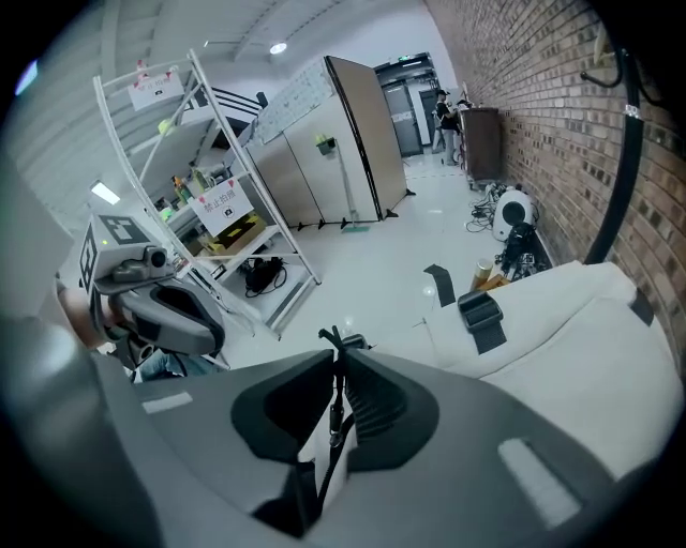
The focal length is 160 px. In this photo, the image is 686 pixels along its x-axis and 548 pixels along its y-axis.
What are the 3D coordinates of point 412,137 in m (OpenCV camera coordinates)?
(1.990, -3.861, 3.613)

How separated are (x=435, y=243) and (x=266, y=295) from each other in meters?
1.504

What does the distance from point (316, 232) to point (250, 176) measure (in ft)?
4.818

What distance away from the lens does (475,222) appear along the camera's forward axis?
4.212 feet

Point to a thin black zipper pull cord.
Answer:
(334,405)

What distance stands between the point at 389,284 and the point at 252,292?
1195 millimetres

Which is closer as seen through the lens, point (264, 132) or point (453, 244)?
point (453, 244)

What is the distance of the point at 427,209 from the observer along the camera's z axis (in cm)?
173.5

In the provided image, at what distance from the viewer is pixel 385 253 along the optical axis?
1.430 meters

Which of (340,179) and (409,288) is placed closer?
(409,288)

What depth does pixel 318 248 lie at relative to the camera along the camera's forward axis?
1916 millimetres

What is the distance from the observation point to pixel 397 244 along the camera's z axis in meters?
1.456

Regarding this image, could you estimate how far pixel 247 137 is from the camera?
1.771 meters

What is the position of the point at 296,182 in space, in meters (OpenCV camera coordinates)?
(-0.640, -1.263, 2.051)

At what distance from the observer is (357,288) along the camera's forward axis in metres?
1.235

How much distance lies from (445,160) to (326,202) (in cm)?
297.2

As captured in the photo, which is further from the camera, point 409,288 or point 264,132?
point 264,132

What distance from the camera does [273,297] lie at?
1212 mm
